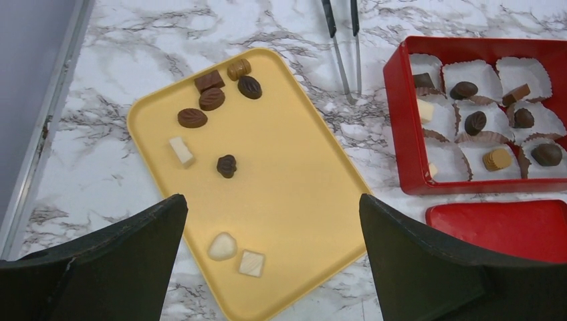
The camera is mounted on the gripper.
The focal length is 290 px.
* **sideways alignment to the red lid seen at <518, 229> (inches; positive means right):** +12
* **tool tip to the red box seen at <451, 49> (inches):** 15
* **the yellow plastic tray seen at <284, 206> along-axis offset from the gripper tips (inches):** 4
* **gripper advance needed to reach the red lid seen at <518, 229> (inches):** 4
